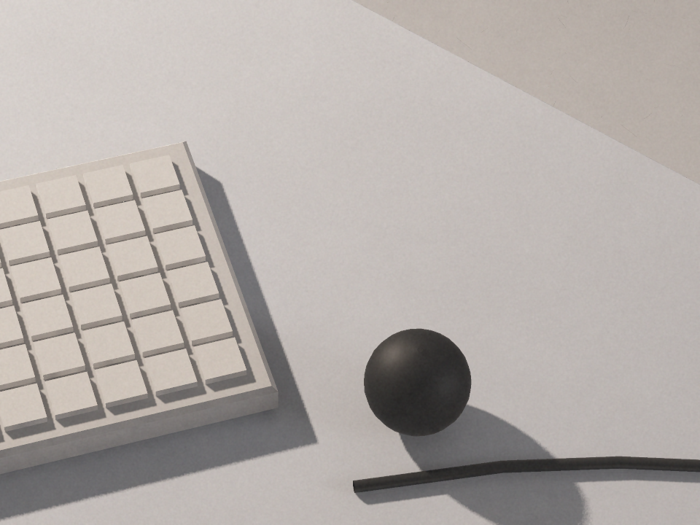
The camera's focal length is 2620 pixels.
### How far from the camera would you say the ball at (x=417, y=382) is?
95.0 centimeters

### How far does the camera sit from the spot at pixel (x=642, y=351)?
100.7 centimeters

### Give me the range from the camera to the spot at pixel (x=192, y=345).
98.5 centimeters

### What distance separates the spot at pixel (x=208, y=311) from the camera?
99.2 centimeters

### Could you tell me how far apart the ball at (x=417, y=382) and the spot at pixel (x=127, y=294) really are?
12.3 centimeters

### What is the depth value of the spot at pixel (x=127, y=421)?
96.3 centimeters

